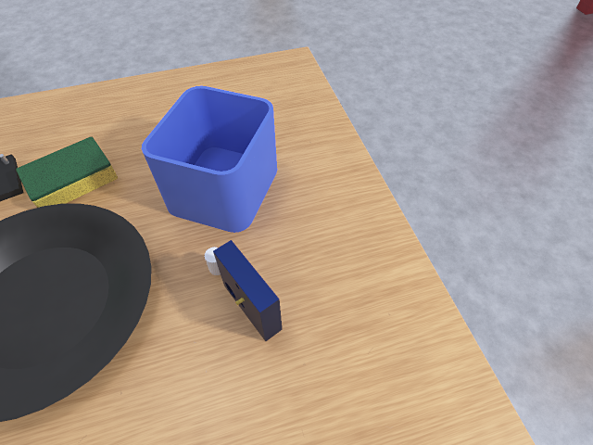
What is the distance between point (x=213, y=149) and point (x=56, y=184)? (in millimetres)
213 millimeters

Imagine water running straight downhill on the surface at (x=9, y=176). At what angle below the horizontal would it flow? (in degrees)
0 deg

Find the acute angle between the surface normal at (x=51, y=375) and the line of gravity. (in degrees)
20 deg

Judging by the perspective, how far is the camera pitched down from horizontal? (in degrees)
54 deg

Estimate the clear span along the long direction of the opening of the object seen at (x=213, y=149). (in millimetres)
127 millimeters

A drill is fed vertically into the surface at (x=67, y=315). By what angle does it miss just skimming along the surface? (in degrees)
90 deg

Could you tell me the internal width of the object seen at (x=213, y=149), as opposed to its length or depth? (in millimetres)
112 millimeters

